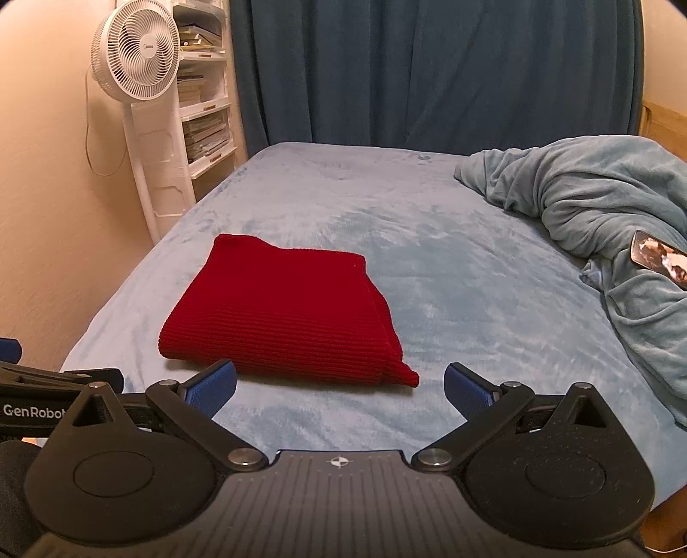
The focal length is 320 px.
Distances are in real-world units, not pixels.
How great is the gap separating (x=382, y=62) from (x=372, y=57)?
0.060 metres

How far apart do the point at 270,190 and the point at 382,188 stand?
34.6 centimetres

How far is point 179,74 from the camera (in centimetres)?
93.7

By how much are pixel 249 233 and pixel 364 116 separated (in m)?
0.929

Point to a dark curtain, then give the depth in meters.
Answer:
(430, 69), 1.141 meters

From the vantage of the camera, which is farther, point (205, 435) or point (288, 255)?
point (288, 255)

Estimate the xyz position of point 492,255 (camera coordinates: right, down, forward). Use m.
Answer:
(0.332, -0.077, 0.674)

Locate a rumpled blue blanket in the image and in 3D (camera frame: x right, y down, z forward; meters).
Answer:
(601, 206), at (0.585, -0.189, 0.551)

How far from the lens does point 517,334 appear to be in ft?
1.596

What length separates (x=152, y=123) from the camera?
91.5cm

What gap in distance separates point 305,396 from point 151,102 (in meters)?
1.113

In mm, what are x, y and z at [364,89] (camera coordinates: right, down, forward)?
(90, -879, 1237)

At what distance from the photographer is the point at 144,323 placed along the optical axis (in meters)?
0.477

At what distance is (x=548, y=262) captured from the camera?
65.5 centimetres

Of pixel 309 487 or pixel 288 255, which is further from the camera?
pixel 288 255

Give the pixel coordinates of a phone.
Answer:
[659,253]

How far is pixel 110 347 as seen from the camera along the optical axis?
1.398 ft

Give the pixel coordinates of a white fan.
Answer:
(135, 56)

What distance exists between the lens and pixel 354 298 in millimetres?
450

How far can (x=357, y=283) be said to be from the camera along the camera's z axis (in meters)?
0.478

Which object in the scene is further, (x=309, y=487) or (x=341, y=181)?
(x=341, y=181)
